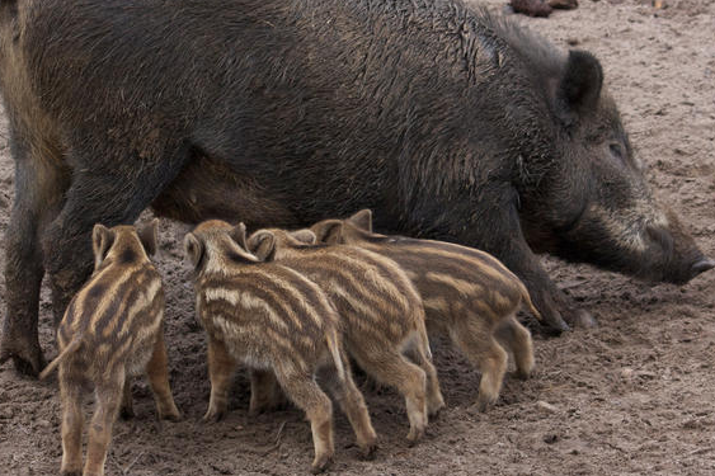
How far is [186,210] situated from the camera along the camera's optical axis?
10272mm

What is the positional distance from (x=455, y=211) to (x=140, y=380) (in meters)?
1.47

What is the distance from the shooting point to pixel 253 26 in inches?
383

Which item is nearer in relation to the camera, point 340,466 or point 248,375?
point 340,466

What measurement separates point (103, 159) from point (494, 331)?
63.9 inches

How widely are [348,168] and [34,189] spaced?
1269 millimetres

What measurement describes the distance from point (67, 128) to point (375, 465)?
1.89 m

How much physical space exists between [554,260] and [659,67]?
305 centimetres

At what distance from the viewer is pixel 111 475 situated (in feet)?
28.0

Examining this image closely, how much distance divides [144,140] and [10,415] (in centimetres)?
115

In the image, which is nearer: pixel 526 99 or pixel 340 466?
pixel 340 466

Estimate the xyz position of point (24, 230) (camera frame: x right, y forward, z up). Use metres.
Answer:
(-1.34, 10.18, 0.03)

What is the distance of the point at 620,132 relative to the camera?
36.8 feet

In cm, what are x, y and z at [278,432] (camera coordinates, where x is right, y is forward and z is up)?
(-29, 920, -71)

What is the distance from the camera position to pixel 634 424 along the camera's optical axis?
29.7 ft

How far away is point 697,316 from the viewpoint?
1078cm

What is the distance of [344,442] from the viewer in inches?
355

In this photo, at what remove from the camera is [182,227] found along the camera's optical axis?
12972 millimetres

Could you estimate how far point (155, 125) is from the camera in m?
9.54

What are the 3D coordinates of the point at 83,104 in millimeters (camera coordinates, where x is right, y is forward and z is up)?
(-1029, 9463, 500)
